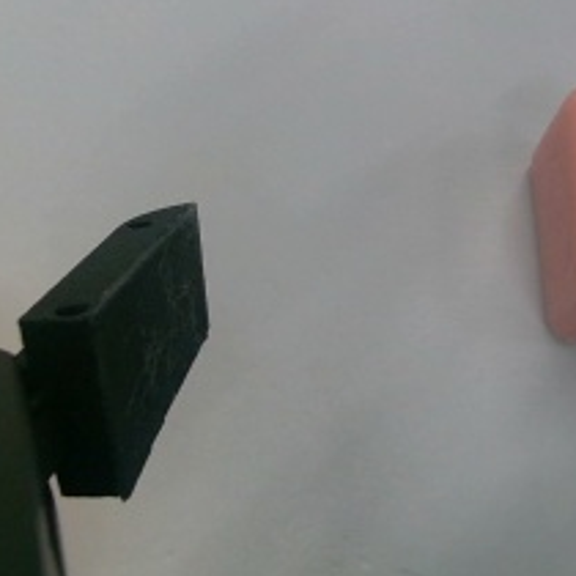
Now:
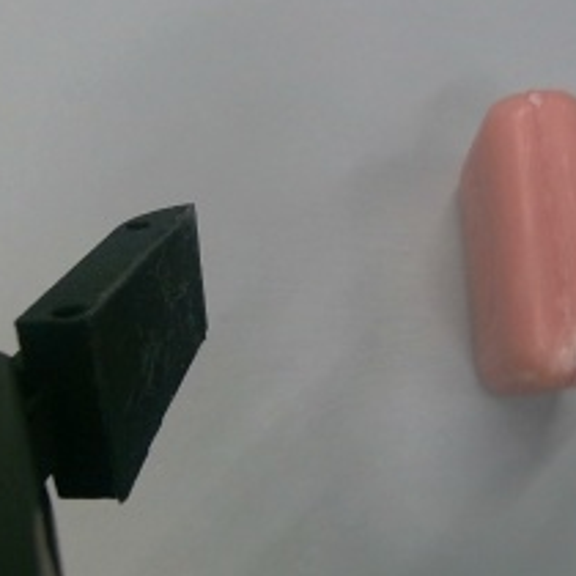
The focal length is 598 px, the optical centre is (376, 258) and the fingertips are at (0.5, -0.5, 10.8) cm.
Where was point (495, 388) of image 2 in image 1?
[562, 334]
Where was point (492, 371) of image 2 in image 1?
[561, 318]
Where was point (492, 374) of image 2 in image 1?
[560, 321]
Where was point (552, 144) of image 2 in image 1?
out of view
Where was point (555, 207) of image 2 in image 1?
out of view
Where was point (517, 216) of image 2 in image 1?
out of view
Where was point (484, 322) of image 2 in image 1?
[556, 275]
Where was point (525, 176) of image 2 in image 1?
out of view
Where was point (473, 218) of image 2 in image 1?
[548, 186]
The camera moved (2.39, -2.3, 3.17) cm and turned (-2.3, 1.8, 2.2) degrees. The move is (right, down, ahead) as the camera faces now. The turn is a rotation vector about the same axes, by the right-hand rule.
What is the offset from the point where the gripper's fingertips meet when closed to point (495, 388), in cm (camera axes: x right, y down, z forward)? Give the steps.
Match in image 1: (562, 334)
Lens distortion: small
Without the rotation = (562, 334) rotated by (2.3, -1.8, -2.2) degrees = (543, 302)
Disparity in y = 302 − 388 = -86 px
Pixels from centre = 302 − 258 = 44 px
Depth = (focal length × move down − pixels from centre × move ahead) / disparity = (598 × (-2.3) − 44 × 3.17) / (-86) = (-1375.4 − 139.48) / (-86) = -1514.88 / (-86) = 17.6 cm
Right of the camera = (x − centre x) × depth / focal length = (495 − 376) × 17.6 / 598 = 3.5 cm
Down from the camera = (y − centre y) × depth / focal length = (388 − 258) × 17.6 / 598 = 3.8 cm
From the fingertips = (right, down, depth) − fingertips = (3.5, 3.8, 17.6) − (0.5, -0.5, 10.8) = (3.0, 4.3, 6.8) cm
Between the fingers? no
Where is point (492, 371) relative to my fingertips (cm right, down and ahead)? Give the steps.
Match in image 1: (561, 318)
Lens distortion: small
Without the rotation = (561, 318) rotated by (2.3, -1.8, -2.2) degrees = (542, 287)
Disparity in y = 287 − 371 = -84 px
Pixels from centre = 287 − 258 = 29 px
Depth = (focal length × move down − pixels from centre × move ahead) / disparity = (598 × (-2.3) − 29 × 3.17) / (-84) = (-1375.4 − 91.93) / (-84) = -1467.33 / (-84) = 17.5 cm
Right of the camera = (x − centre x) × depth / focal length = (492 − 376) × 17.5 / 598 = 3.4 cm
Down from the camera = (y − centre y) × depth / focal length = (371 − 258) × 17.5 / 598 = 3.3 cm
From the fingertips = (right, down, depth) − fingertips = (3.4, 3.3, 17.5) − (0.5, -0.5, 10.8) = (2.9, 3.8, 6.7) cm
Between the fingers? no
